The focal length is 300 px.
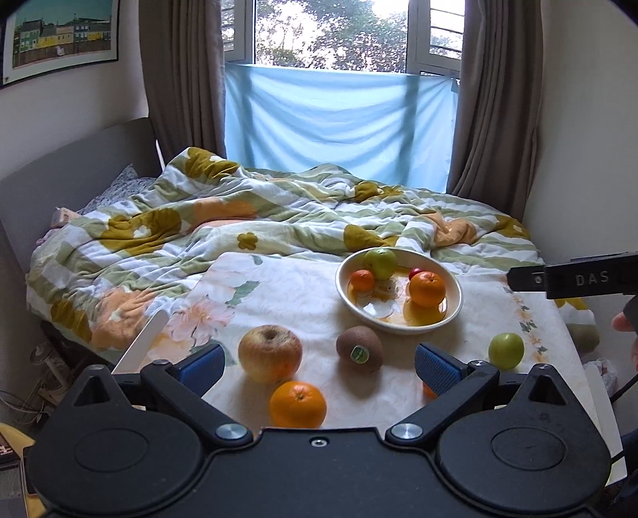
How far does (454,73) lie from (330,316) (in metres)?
1.536

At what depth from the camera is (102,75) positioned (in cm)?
93.7

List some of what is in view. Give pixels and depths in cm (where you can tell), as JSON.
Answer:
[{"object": "rumpled striped quilt", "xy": [239, 207], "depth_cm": 100.9}, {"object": "large yellow-red apple", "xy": [269, 353], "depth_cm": 29.7}, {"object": "table", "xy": [518, 303], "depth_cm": 44.6}, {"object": "small tangerine", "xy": [363, 279], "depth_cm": 44.6}, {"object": "kiwi", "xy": [360, 349], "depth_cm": 33.0}, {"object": "small red fruit", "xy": [415, 272]}]

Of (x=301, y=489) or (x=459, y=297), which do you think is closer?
(x=301, y=489)

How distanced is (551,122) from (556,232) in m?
0.527

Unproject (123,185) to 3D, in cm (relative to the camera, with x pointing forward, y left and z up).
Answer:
(114.1, 93.4, 44.1)

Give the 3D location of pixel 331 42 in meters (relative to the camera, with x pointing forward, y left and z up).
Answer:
(1.212, -0.065, 1.255)

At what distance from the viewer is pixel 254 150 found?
161.5 centimetres

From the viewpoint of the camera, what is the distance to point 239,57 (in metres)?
1.287

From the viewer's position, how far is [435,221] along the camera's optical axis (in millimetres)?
1001

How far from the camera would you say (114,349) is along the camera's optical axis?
0.637 metres

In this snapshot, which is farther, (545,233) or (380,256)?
(545,233)

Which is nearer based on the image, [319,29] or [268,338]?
[268,338]

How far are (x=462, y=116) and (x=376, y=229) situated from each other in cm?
81.9

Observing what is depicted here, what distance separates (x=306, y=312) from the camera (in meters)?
0.429

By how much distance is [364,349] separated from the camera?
0.330 m

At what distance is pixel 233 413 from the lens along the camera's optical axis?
29.5 centimetres

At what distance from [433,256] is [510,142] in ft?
2.946
